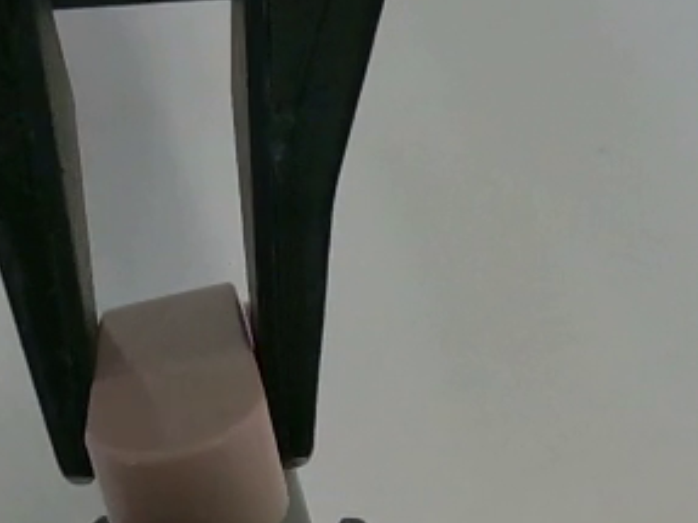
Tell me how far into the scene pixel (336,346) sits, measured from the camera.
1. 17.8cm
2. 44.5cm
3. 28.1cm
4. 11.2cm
2.
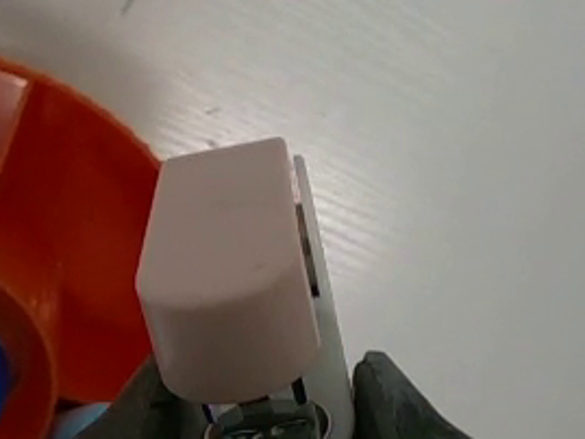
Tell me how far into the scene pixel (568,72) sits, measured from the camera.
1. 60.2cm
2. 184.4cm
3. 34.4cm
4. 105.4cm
3.
